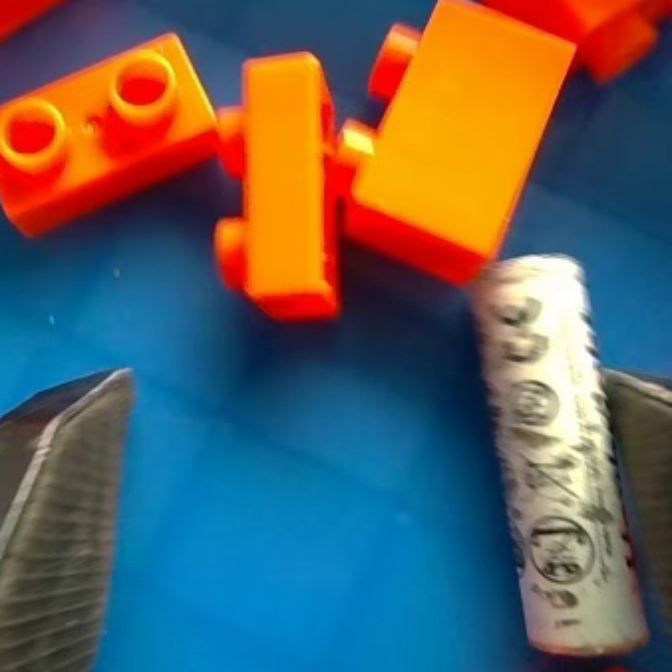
The orange brick has a width of 20 millimeters.
Taking its longest dimension, the orange brick measures about 35 millimeters.
The camera depth at the orange brick is 101 millimeters.
